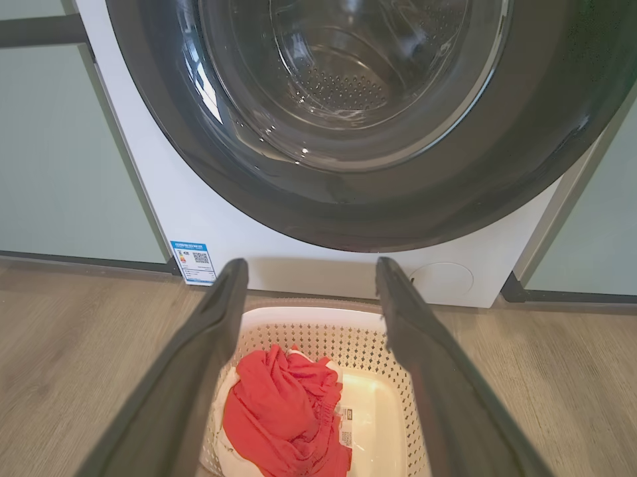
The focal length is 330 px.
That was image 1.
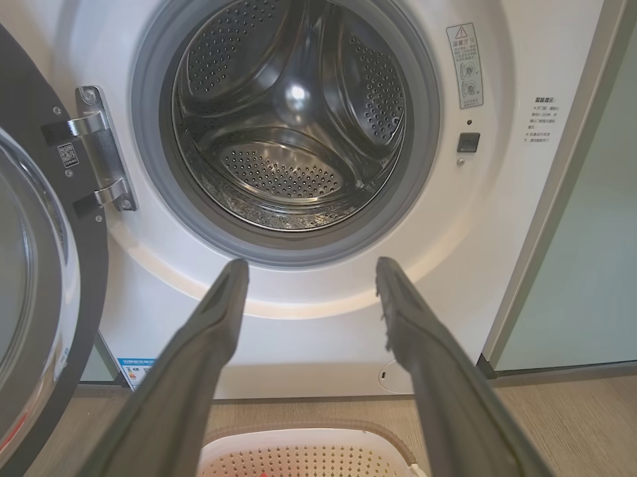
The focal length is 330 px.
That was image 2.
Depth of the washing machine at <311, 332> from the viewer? The camera is 49.8 centimeters from the washing machine at <311, 332>.
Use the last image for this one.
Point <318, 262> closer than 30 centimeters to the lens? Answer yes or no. no
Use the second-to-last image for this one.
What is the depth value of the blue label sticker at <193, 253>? 60.7 centimeters from the camera.
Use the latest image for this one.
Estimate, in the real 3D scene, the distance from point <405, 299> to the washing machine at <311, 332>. It comes to 43.3 centimeters.
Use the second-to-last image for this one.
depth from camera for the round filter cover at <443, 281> Close to 57.4 centimeters.
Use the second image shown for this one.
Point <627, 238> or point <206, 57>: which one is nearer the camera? Point <206, 57>.
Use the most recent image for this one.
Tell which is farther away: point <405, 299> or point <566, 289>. It's point <566, 289>.
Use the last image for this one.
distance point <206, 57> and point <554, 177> I'd say 41.2 centimeters.
